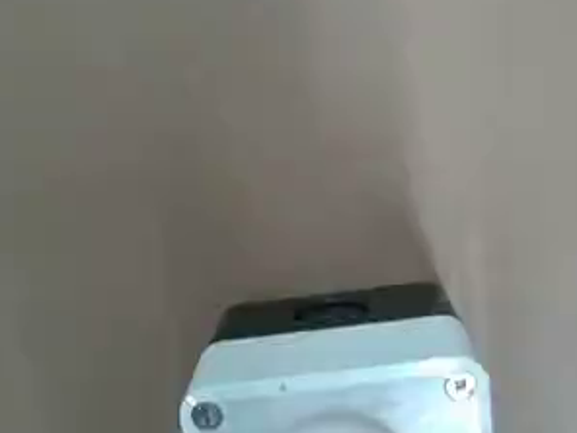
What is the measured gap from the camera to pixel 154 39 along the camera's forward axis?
0.22 meters

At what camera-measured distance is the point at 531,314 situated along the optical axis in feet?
0.76

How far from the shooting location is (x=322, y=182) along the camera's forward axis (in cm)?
22.8

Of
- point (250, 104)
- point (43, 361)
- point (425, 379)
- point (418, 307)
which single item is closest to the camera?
point (425, 379)

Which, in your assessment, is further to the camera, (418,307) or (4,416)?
(4,416)

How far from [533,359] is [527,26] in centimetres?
10.2

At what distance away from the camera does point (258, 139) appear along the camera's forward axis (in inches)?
8.94

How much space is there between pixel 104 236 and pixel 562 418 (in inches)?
6.18

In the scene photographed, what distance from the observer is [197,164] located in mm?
230

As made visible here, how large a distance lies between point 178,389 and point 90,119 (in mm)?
87

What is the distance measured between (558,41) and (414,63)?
0.04m

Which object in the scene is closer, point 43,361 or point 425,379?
point 425,379

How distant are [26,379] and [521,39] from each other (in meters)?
0.18

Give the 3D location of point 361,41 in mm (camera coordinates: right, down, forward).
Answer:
(21, -49, 219)

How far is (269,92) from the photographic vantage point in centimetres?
22.4

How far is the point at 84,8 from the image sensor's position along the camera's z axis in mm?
224

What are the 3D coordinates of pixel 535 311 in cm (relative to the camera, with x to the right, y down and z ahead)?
(7.7, 3.0, 23.0)

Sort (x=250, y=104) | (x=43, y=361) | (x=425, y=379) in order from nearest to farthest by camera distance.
(x=425, y=379) → (x=250, y=104) → (x=43, y=361)

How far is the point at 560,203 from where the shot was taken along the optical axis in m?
0.22

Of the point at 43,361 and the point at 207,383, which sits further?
the point at 43,361

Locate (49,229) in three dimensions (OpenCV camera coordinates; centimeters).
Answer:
(-7.2, 0.4, 23.7)

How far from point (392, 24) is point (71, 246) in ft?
0.38

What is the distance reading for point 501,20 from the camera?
215 millimetres
